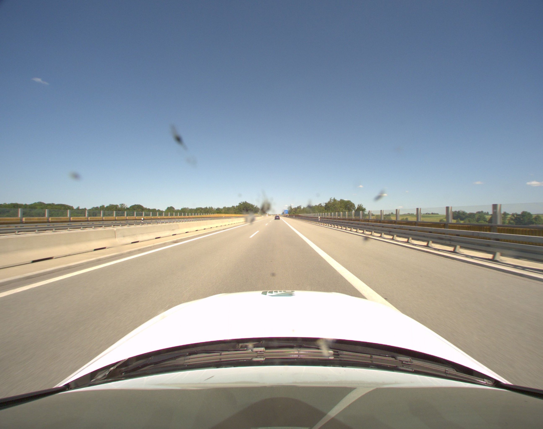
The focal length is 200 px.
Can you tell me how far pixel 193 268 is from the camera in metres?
5.90

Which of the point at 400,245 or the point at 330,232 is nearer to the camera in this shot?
the point at 400,245

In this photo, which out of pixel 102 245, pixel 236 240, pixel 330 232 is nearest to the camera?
pixel 102 245

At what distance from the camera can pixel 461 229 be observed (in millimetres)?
7320

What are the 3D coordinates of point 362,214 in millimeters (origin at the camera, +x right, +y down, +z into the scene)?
(8324, 85, 19300)

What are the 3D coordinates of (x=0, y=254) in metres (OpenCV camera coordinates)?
(-7.40, 1.09, 5.48)

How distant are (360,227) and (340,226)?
7.75m

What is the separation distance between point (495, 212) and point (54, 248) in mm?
15377

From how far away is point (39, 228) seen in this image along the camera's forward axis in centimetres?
1769

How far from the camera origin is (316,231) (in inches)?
704

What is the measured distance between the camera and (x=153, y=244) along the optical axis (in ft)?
34.0

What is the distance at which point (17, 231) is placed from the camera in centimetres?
1619

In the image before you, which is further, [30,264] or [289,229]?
[289,229]

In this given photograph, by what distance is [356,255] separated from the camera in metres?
7.51

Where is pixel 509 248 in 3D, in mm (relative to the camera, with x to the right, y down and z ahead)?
(6472, 947, 5609)

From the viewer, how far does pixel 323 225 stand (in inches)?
1064

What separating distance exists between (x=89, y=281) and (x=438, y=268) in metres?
8.93

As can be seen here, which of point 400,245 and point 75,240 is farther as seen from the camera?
point 400,245

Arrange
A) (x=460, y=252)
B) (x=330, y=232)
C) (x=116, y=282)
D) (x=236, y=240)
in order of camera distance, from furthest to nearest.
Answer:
(x=330, y=232) → (x=236, y=240) → (x=460, y=252) → (x=116, y=282)

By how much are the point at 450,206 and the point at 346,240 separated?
16.2ft

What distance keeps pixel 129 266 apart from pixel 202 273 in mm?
2741

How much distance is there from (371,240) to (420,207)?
10.5 ft

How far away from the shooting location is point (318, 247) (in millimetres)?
9378
